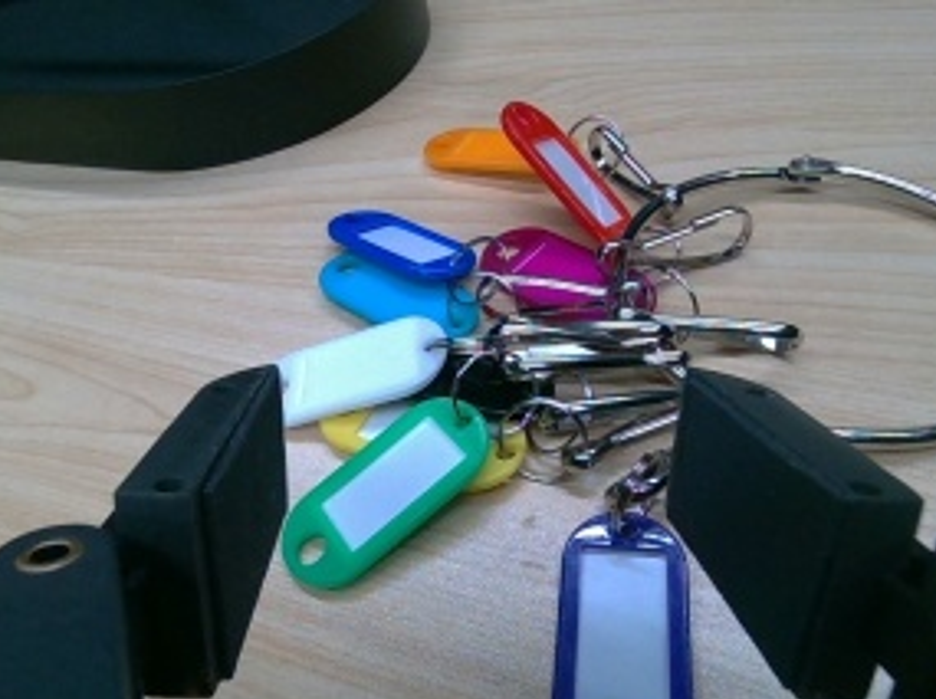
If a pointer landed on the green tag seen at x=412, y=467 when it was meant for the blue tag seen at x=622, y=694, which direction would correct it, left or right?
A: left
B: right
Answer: B
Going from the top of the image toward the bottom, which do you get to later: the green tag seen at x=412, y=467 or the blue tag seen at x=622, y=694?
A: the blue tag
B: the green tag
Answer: A
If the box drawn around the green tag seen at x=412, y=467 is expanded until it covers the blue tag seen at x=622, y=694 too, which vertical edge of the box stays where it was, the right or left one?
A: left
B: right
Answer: A
